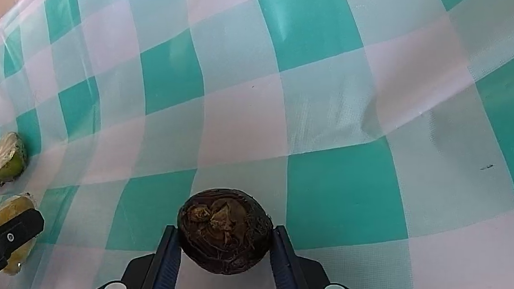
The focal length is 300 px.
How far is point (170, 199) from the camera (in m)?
0.176
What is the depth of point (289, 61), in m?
0.175
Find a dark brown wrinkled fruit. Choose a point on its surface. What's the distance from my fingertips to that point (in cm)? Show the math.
Where the fingertips would meet: pixel (227, 243), depth ≈ 12.9 cm
Dark brown wrinkled fruit: pixel (224, 228), depth ≈ 10.5 cm
Ahead = object depth − fingertip depth = 10.5 − 12.9 = -2.4 cm
Right of the fingertips ≈ -0.1 cm
Down from the fingertips ≈ -1.3 cm
Total distance = √(ahead² + right² + down²) = √((-2.4)² + (-0.1)² + (-1.3)²) = 2.7 cm
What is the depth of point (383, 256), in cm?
10.7
